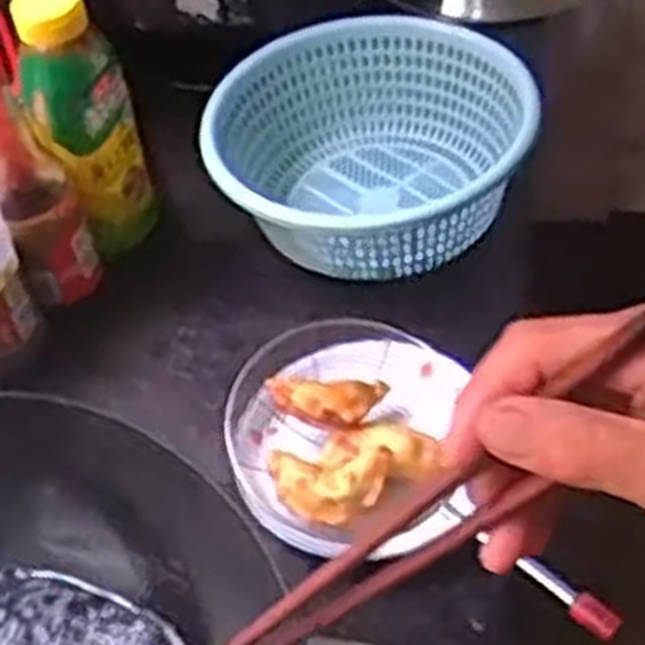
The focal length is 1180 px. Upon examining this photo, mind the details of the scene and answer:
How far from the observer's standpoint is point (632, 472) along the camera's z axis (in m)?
0.346

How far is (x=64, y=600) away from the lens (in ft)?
2.044

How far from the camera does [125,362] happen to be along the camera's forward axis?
0.943 meters

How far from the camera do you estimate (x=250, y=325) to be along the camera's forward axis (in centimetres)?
95.9

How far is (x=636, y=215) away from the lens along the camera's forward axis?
5.609 feet

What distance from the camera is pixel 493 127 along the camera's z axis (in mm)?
1023

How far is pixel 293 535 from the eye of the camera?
0.790 meters

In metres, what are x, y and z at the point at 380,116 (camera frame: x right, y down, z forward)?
(0.053, -0.191, 1.080)

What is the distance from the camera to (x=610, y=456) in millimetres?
348

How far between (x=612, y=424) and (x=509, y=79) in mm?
694

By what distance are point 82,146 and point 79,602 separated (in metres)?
0.436

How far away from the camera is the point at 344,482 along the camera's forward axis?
0.790 m

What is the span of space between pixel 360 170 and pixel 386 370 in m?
0.268

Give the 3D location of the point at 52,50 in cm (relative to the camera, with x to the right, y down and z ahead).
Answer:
(-20.6, -20.8, 90.2)

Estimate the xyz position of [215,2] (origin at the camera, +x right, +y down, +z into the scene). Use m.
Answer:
(-0.103, -0.309, 1.134)
